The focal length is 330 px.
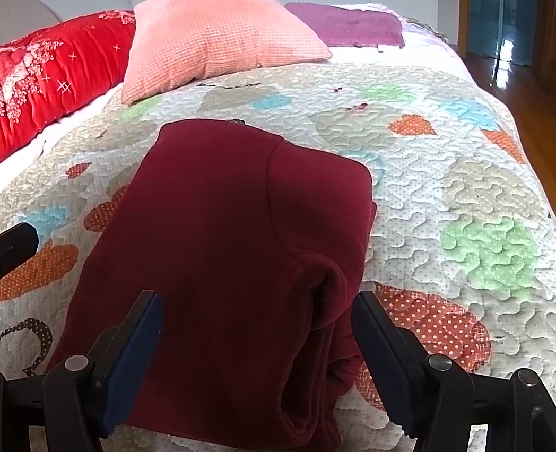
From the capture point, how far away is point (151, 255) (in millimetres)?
205

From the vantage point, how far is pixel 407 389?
6.9 centimetres

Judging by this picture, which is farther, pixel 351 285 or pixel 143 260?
pixel 143 260

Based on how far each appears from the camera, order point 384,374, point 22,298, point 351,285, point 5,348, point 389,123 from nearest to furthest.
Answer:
1. point 384,374
2. point 351,285
3. point 5,348
4. point 22,298
5. point 389,123

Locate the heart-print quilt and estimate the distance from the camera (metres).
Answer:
[489,208], 0.268 metres

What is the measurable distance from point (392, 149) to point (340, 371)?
0.863 ft

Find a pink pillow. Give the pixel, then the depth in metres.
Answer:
(218,41), 0.532 metres

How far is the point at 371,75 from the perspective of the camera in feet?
1.745

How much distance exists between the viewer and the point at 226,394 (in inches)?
5.40

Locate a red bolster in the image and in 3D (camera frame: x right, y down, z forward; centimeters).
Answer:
(1, 107), at (-54.4, -23.2, 44.4)

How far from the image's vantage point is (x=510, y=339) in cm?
17.7

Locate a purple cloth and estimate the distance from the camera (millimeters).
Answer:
(348, 25), 736 millimeters

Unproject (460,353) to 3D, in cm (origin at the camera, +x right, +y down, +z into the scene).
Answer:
(12.1, 8.4, 18.0)

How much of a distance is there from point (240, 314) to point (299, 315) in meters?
0.033

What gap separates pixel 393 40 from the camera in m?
0.659

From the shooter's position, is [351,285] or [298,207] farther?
[298,207]

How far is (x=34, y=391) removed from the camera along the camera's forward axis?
0.058 m

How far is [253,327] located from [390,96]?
1.390 ft

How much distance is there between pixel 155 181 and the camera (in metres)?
0.252

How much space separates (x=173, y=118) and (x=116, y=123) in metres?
0.122

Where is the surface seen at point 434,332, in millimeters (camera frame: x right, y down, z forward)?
(106, 72, 194)
